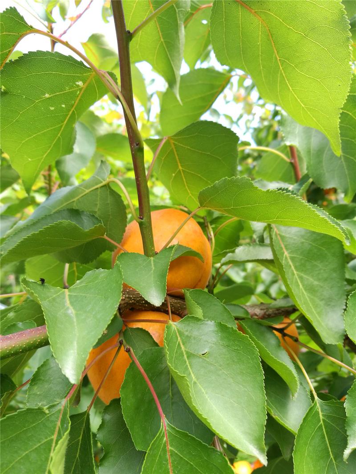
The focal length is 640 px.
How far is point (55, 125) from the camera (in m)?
0.353
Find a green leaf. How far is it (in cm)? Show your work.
Location: (267, 206)
Opposite edges: (203, 189), (344, 229)
Span in pixels = √((344 - 203)² + (229 - 189)²) = 147 px
True span ≈ 6.6 cm
Depth = focal length · true span / span in pixels = 640 · 6.6 / 147 = 28.7 cm
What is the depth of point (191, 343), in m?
0.278
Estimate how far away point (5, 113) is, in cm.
33.1
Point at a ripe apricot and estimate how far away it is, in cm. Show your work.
Location: (184, 237)
Opposite edges: (133, 221), (209, 275)
Span in pixels = √((209 - 133)² + (275 - 221)²) = 93 px
True span ≈ 4.9 cm
Depth = focal length · true span / span in pixels = 640 · 4.9 / 93 = 33.7 cm
